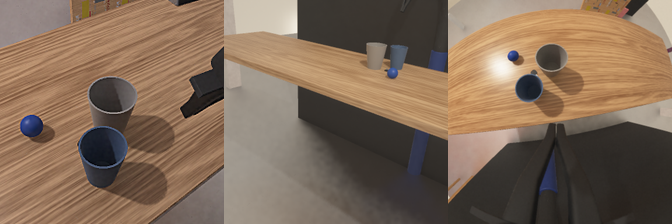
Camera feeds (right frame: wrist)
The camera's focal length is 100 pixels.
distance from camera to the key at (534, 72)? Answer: 33.4 cm
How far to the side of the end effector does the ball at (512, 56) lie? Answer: left 15.4 cm
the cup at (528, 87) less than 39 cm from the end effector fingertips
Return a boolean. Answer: true
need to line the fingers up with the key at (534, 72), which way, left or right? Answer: left
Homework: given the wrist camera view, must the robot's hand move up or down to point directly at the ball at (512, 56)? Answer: up
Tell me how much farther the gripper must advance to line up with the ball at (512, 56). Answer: 24.0 cm
